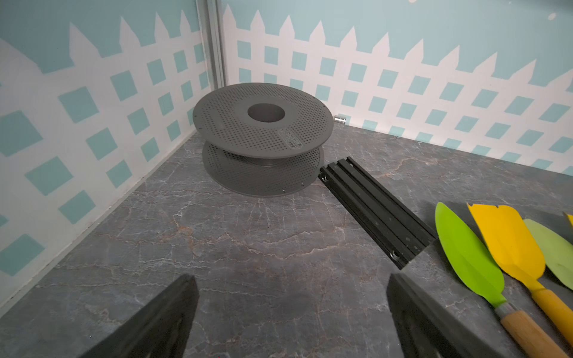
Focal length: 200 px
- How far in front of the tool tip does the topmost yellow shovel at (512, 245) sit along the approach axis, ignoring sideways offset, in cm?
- approximately 11.9 cm
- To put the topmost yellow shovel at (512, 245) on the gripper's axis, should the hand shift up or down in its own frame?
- down
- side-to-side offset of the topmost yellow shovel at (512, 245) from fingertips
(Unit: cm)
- 27.3 cm to the right
